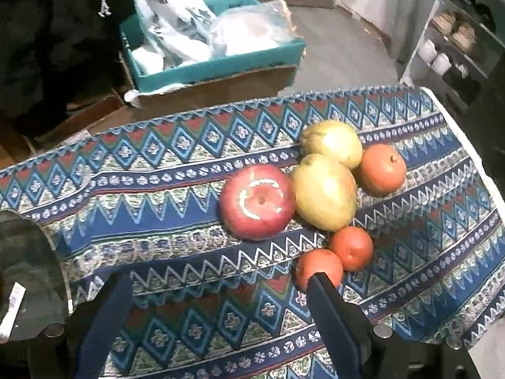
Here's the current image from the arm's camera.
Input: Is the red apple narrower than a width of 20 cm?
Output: yes
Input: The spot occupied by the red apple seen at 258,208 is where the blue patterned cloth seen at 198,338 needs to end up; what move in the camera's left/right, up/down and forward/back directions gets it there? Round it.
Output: 5 cm to the right / 11 cm up / 1 cm forward
